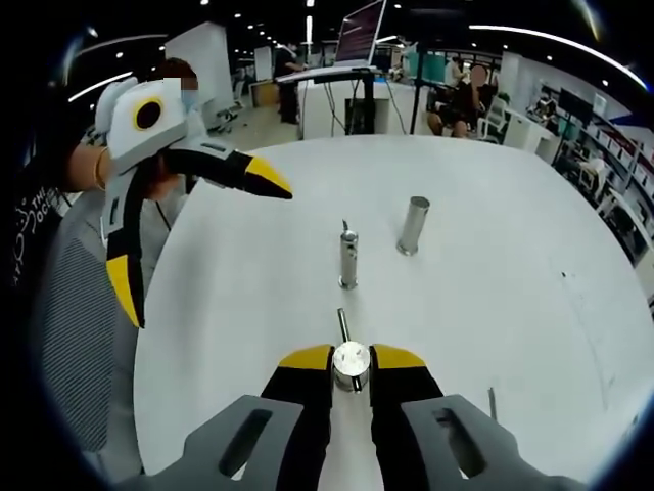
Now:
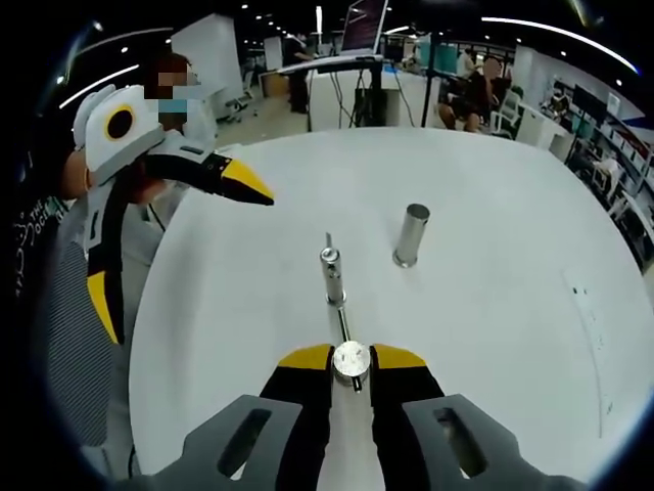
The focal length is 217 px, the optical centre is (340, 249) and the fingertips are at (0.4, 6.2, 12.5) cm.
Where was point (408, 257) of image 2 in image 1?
[410, 246]
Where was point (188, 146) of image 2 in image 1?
[209, 144]
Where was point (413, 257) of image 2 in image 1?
[414, 246]
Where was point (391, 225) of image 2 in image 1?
[393, 219]
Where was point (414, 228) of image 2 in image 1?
[416, 218]
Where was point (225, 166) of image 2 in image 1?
[248, 162]
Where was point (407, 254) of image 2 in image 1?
[409, 243]
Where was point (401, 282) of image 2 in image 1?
[404, 269]
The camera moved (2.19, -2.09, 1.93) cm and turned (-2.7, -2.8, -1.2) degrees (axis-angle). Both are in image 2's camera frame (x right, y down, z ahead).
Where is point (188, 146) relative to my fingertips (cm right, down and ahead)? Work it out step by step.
In image 1: (209, 144)
Lens distortion: too large to triangulate
Depth ≈ 13.5 cm
Right of the camera ≈ -13.0 cm
Down from the camera ≈ -8.8 cm
Offset = (right, down, depth) − fingertips = (-13.0, -8.8, 13.5) − (0.4, 6.2, 12.5) = (-13.4, -15.0, 1.0) cm
Between the fingers? no
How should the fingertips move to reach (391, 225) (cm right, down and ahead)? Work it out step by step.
In image 1: (393, 219)
Lens distortion: small
With the camera's turn undone = (393, 219) rotated by (2.7, 2.8, 1.2) degrees = (406, 209)
Parallax in y = 209 − 225 = -16 px
Pixels from centre = 209 − 249 = -40 px
Depth = (focal length × move down − pixels from centre × move ahead) ÷ parallax = (217 × (-2.09) − (-40) × 1.93) ÷ (-16) = (-453.53 − (-77.2)) ÷ (-16) = -376.33 ÷ (-16) = 23.5 cm
Right of the camera ≈ 5.7 cm
Down from the camera ≈ -2.7 cm
Offset = (right, down, depth) − fingertips = (5.7, -2.7, 23.5) − (0.4, 6.2, 12.5) = (5.3, -8.9, 11.0) cm
Between the fingers? no
